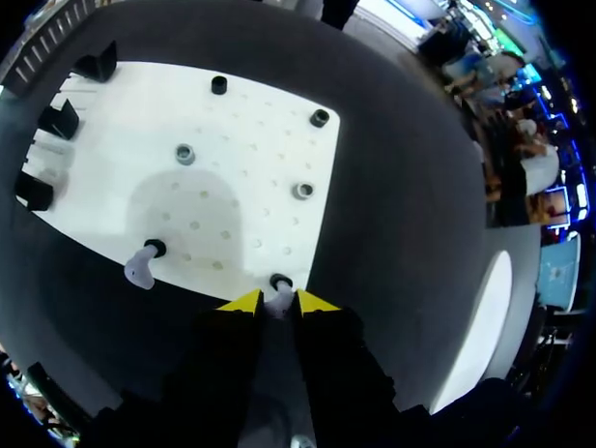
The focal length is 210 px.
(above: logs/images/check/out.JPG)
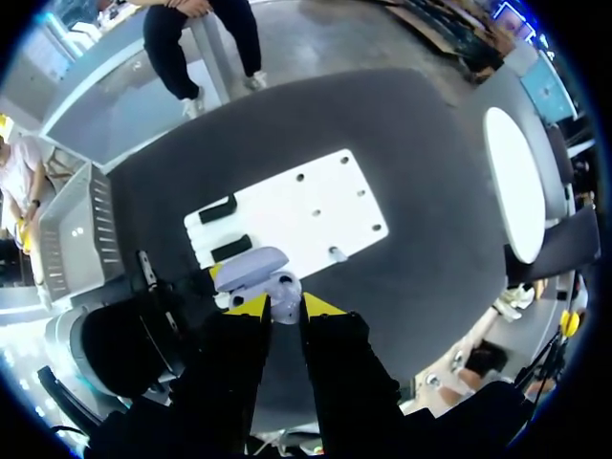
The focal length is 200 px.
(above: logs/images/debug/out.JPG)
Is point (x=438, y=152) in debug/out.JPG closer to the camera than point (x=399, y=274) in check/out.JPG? No.
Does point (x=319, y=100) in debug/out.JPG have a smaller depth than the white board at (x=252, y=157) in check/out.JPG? No.
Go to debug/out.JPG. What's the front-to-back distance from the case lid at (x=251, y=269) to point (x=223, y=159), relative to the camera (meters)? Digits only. 0.20
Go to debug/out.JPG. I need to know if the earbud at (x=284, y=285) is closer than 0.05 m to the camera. No.
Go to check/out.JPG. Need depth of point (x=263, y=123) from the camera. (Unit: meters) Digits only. 0.13
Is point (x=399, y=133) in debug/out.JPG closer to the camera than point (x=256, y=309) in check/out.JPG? No.
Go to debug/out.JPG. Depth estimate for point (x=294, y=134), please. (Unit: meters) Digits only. 0.32
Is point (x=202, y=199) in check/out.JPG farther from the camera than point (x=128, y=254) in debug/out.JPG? No.
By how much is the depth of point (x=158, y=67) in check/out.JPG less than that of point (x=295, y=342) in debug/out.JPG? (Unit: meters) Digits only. 0.18
